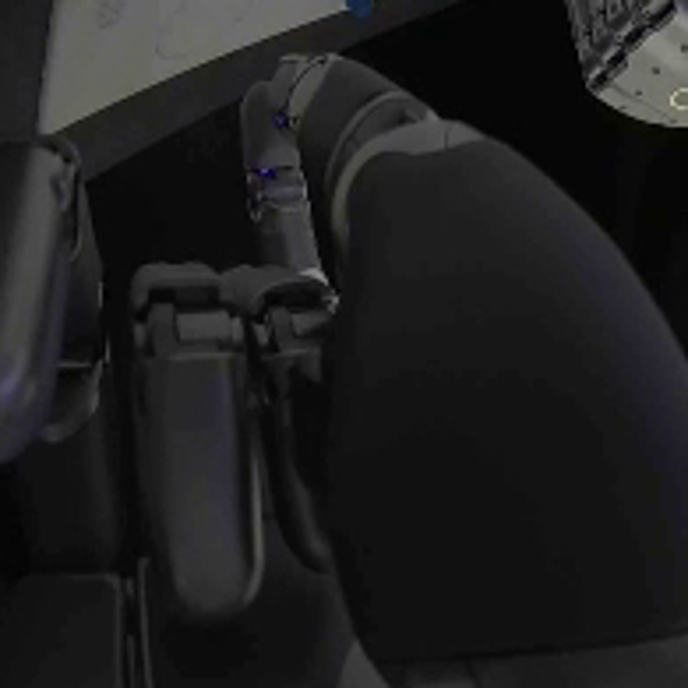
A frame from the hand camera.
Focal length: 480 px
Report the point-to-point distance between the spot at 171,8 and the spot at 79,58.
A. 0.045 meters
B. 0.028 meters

A

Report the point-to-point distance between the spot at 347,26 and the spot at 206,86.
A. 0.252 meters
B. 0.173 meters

B

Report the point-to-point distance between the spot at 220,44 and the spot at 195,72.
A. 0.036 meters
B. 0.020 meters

A

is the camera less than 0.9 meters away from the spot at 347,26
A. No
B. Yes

B

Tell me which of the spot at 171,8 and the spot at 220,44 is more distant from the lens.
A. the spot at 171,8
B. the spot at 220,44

B

